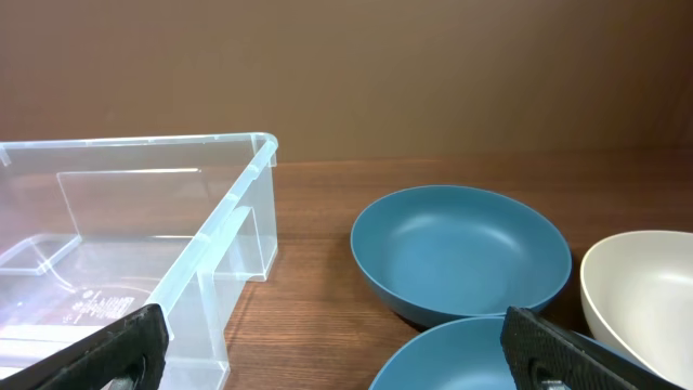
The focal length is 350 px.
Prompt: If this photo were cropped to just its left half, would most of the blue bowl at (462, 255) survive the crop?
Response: No

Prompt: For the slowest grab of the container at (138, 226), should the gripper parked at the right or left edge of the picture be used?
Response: Right

